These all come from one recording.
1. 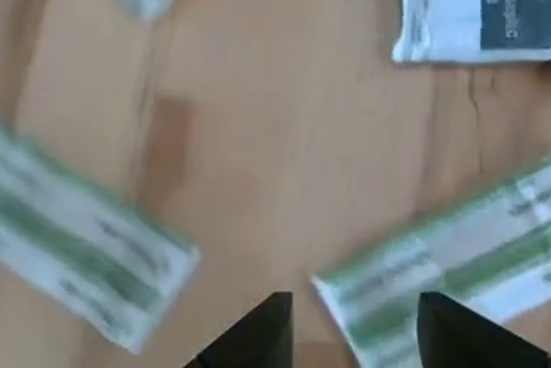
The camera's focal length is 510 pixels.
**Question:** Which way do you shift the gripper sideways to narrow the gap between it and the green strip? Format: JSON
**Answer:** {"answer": "left"}

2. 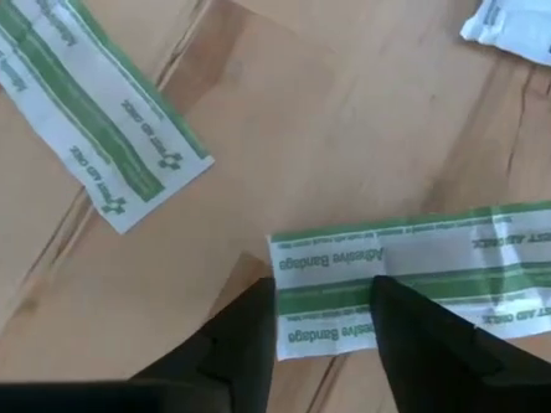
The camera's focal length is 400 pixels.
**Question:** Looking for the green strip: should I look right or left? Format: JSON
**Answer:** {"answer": "left"}

